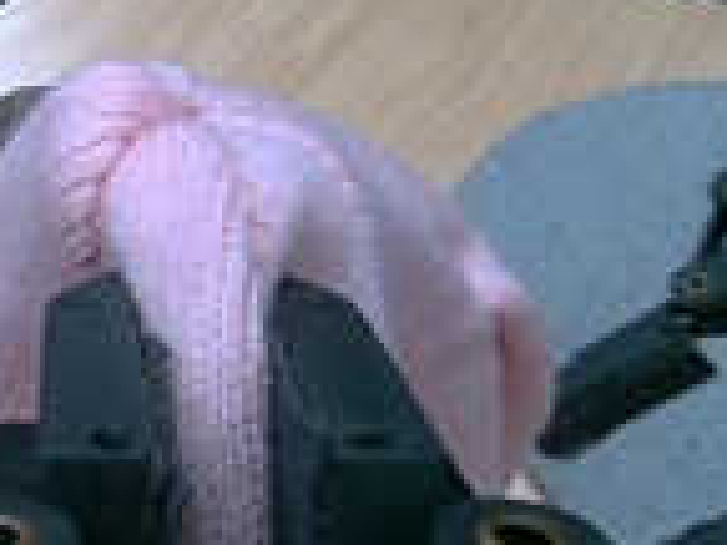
(1) The bunched knit near (224, 325) to the spot at pixel (325, 411), how far in millimetres?
Solution: 14 mm
(2) The bunched knit near (224, 325) and the spot at pixel (684, 542): which of them is farther from the lens?
A) the spot at pixel (684, 542) B) the bunched knit near (224, 325)
Solution: A
(3) Looking at this photo, would you say the spot at pixel (492, 128) is nearer to the camera than the spot at pixel (310, 481)?
A) Yes B) No
Solution: B
(4) Roughly how far is the spot at pixel (32, 68) from the spot at pixel (310, 481) in the actual scene?
A) 333 mm B) 560 mm
Solution: B
(5) Along the viewing direction, how far away is the spot at pixel (411, 492)?
A) 141 mm B) 248 mm C) 80 mm D) 45 mm
Solution: C
